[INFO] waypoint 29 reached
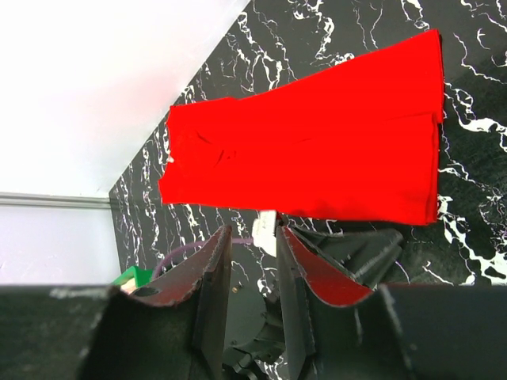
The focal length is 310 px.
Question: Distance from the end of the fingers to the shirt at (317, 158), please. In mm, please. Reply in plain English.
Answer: Roughly 344 millimetres.

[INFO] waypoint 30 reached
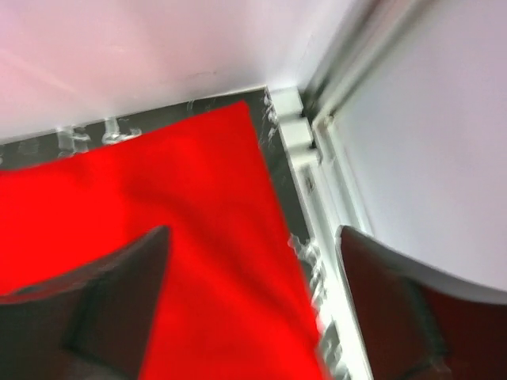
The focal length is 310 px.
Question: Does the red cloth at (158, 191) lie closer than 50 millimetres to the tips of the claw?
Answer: no

